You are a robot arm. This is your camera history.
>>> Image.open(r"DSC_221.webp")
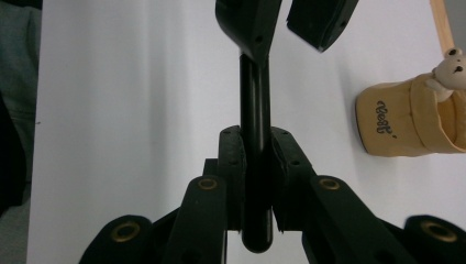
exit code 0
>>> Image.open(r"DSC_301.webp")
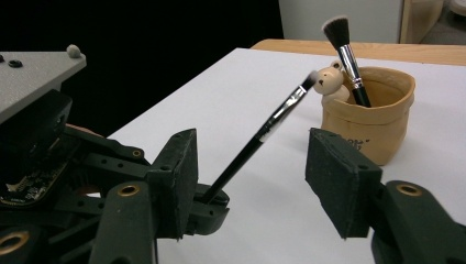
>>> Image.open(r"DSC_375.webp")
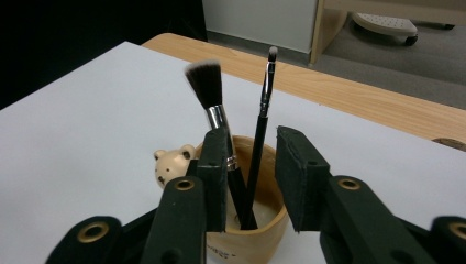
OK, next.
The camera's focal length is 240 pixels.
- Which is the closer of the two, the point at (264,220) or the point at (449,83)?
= point at (264,220)
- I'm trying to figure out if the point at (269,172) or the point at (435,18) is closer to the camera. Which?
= point at (269,172)
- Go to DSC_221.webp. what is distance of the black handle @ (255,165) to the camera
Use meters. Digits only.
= 0.089
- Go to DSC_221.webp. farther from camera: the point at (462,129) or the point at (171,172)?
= point at (462,129)
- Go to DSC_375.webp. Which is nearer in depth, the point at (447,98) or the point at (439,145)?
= point at (439,145)
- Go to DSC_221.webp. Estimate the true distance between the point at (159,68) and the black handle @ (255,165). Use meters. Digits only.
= 0.137
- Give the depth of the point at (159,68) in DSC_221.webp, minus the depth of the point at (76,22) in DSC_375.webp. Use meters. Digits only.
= -0.728
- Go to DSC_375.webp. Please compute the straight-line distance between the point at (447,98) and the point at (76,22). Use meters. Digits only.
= 1.692
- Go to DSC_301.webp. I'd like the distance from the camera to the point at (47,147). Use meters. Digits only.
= 0.125
